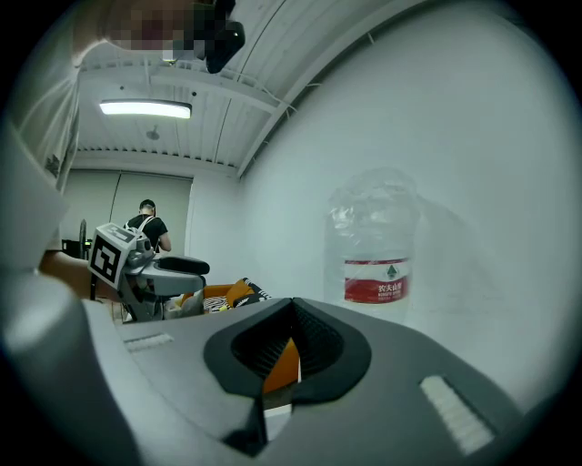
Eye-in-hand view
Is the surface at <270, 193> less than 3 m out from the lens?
yes
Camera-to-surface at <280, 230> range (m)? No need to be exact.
1.3 m
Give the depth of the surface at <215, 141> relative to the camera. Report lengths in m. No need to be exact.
1.9 m
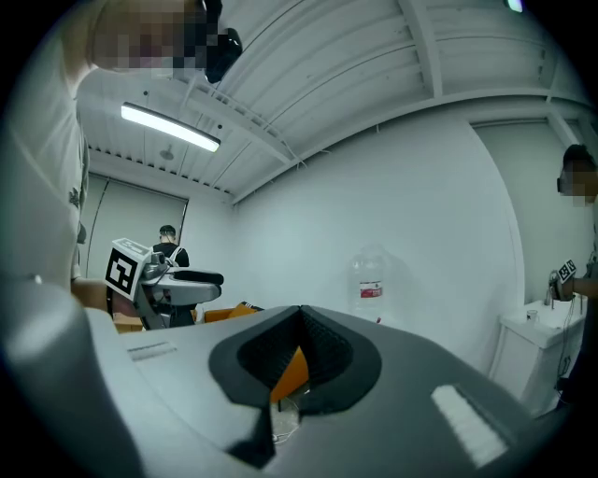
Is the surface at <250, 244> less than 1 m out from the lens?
no
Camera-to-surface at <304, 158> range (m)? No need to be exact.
1.7 m
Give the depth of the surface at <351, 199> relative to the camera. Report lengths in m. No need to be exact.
1.4 m
